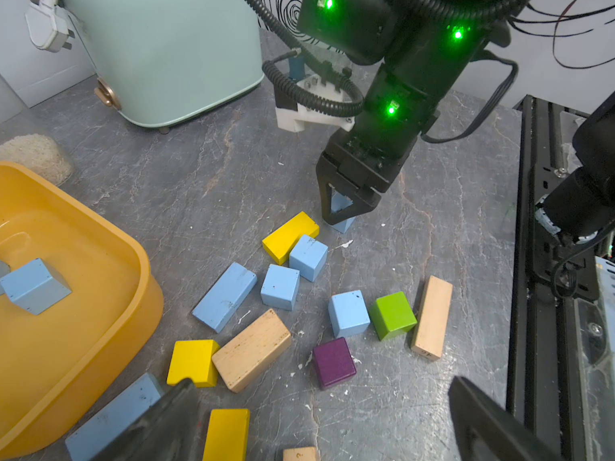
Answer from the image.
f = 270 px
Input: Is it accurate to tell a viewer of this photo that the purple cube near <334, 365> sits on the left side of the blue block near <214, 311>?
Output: no
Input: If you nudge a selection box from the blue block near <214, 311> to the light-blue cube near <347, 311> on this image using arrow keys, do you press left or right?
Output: right
